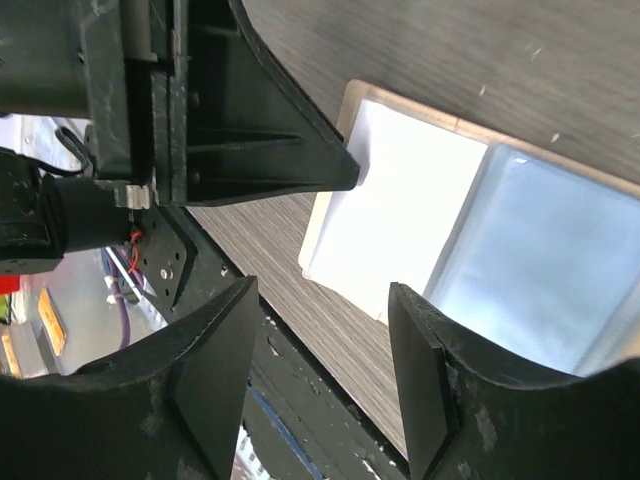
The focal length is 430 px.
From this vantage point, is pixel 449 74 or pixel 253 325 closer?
pixel 253 325

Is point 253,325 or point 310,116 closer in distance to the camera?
point 253,325

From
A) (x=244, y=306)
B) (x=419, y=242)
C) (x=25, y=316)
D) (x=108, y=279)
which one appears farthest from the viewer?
(x=25, y=316)

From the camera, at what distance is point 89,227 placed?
0.345 metres

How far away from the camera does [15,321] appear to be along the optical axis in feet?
2.529

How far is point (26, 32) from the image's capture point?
0.124 m

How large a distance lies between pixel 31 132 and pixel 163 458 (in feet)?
2.063

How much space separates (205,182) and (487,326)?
13.0 centimetres

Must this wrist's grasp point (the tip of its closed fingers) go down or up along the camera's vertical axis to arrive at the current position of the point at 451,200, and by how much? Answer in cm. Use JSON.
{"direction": "up", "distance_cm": 3.4}

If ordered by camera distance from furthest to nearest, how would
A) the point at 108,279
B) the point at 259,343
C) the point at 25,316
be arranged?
1. the point at 25,316
2. the point at 108,279
3. the point at 259,343

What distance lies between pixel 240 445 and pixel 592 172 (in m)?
0.300

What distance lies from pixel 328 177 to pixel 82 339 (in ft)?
1.588

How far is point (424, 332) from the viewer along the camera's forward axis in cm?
9.5

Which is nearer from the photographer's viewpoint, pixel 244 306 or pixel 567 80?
pixel 244 306

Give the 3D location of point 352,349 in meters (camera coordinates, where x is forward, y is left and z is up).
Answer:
(0.243, -0.018, -0.062)

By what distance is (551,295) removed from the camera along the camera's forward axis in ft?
0.525

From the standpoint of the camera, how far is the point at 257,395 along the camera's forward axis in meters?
0.310

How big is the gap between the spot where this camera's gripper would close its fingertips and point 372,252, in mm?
71

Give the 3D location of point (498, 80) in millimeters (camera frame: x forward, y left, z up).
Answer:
(169, -70, 63)

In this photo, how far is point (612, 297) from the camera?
14.7 cm

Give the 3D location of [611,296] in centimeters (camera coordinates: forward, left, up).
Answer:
(14.7, -10.1, -2.0)

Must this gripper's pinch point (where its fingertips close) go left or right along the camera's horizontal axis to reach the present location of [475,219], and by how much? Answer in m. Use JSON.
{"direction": "right", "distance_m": 0.064}

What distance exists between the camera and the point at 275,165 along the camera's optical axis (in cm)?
18.0

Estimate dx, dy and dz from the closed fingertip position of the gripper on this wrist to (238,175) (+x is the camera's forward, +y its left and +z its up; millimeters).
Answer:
(27, 33, 44)

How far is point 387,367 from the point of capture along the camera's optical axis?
228 millimetres

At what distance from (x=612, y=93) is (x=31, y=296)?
0.767 m

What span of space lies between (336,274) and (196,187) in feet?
0.316
